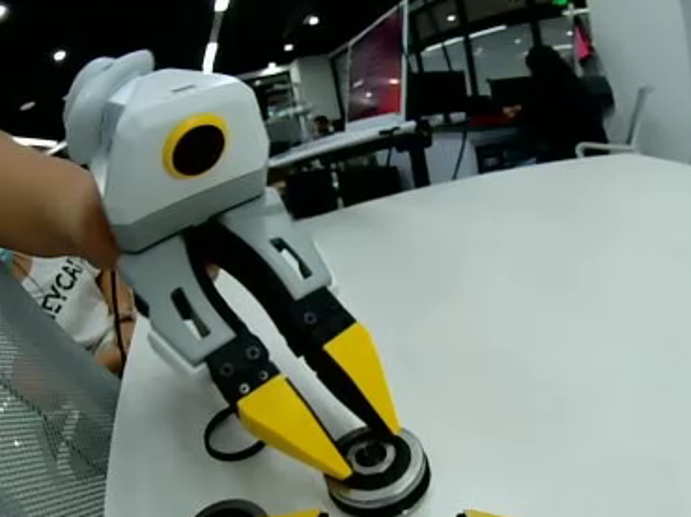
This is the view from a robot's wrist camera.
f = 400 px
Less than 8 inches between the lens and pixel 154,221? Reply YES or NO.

YES

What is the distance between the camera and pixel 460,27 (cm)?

364.3 centimetres

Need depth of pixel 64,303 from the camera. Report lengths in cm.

68.1 centimetres

